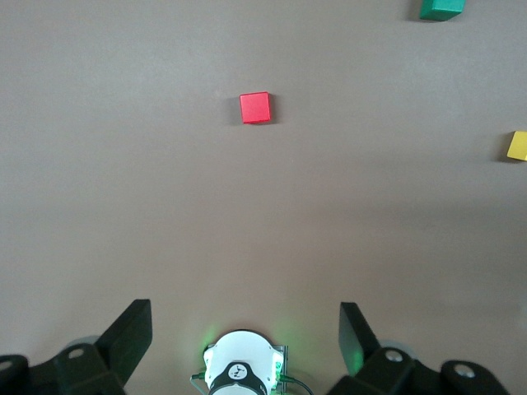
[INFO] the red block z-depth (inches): 21.8
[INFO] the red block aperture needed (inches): 2.0
